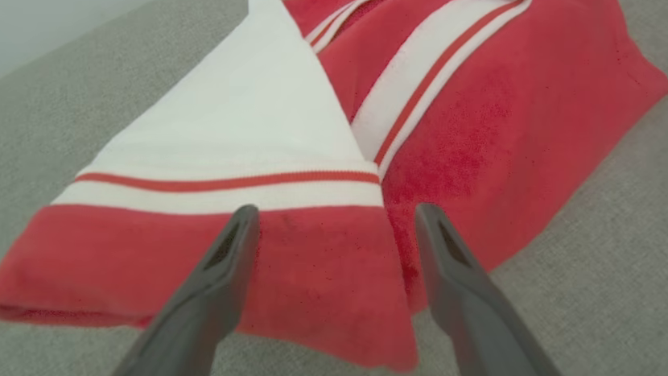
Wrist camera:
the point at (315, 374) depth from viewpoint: 150 millimeters
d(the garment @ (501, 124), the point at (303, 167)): 77 millimeters
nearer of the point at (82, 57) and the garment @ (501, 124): the garment @ (501, 124)
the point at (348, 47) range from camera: 145 millimeters
